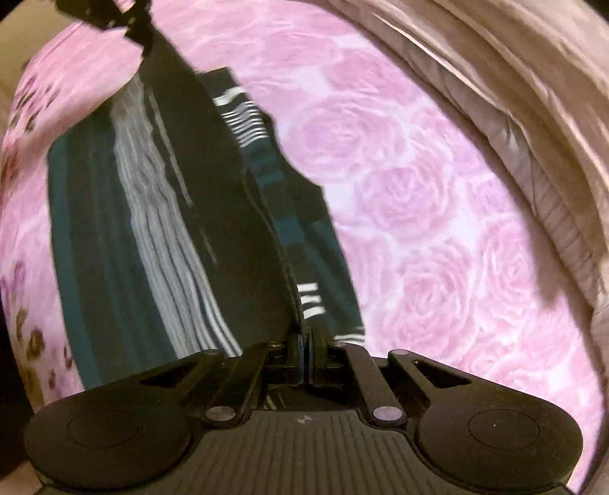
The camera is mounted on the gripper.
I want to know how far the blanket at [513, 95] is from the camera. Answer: 24.0 centimeters
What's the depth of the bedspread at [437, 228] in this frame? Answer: 32.3 centimeters
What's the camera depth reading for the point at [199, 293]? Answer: 26.6 centimeters
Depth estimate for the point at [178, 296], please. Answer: 26.8 centimeters
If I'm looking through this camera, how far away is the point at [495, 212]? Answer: 32.6 centimeters
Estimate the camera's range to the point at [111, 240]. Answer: 28.5 centimeters
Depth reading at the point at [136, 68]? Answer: 39.6 centimeters
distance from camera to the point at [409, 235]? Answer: 31.9 centimeters
